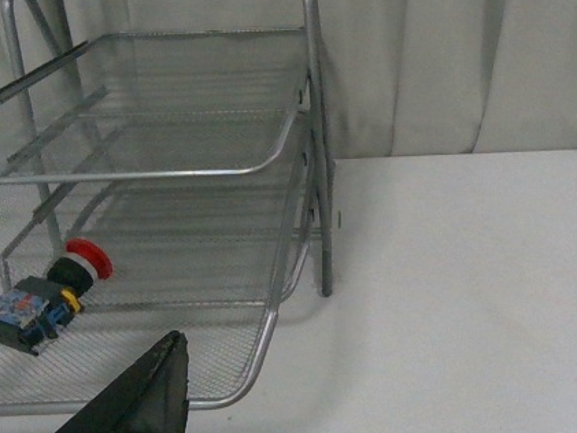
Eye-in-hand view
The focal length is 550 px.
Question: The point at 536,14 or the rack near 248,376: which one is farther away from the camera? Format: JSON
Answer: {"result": "point at 536,14"}

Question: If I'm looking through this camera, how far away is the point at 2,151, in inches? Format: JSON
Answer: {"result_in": 18.3}

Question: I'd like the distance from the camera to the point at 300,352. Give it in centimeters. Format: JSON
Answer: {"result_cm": 45.7}

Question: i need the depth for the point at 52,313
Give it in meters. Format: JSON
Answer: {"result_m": 0.357}

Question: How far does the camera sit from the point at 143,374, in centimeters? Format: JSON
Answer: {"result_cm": 8.7}

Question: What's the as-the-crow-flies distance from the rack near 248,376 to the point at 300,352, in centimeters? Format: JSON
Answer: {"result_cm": 16.3}

